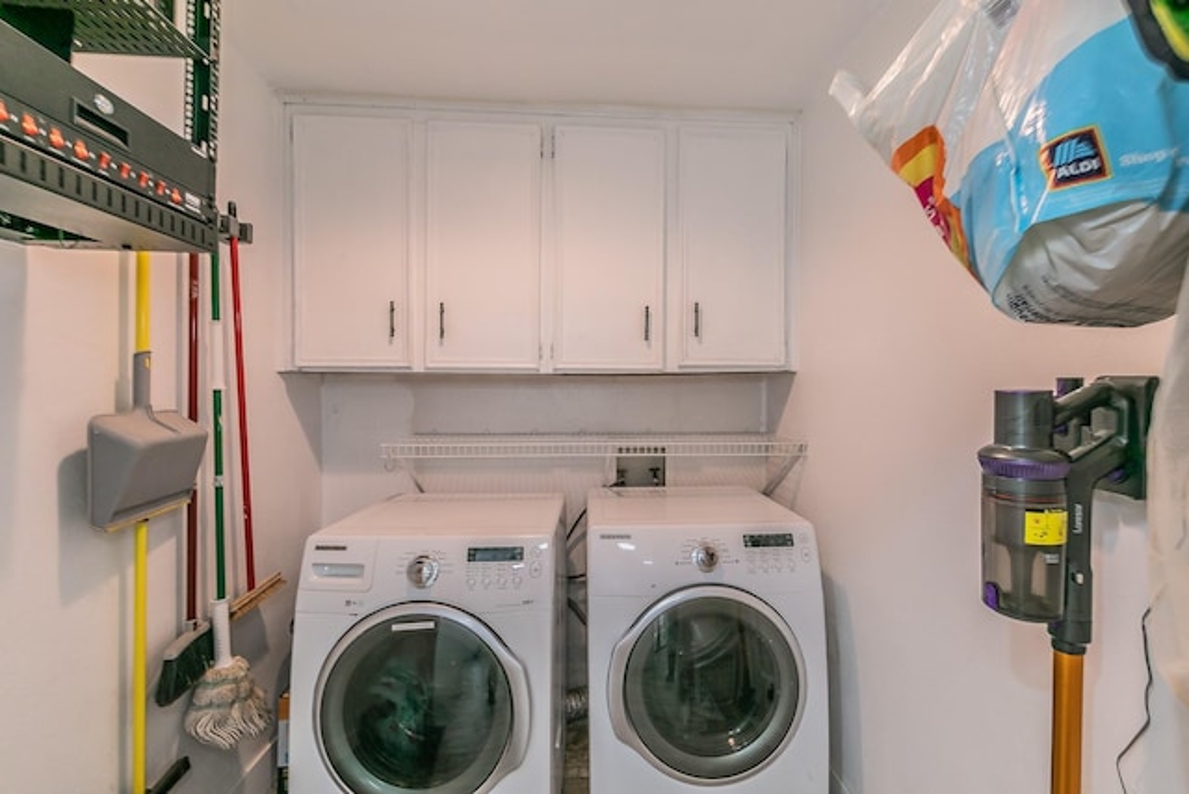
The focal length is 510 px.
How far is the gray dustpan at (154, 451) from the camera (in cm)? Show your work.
Endpoints: (142, 351), (142, 519)
Real size ≈ 34.6 cm
Size in the image = 519 − 351 = 168 px
Distance = focal length × real size ÷ size in the image = 510 × 34.6 ÷ 168 = 105.0 cm
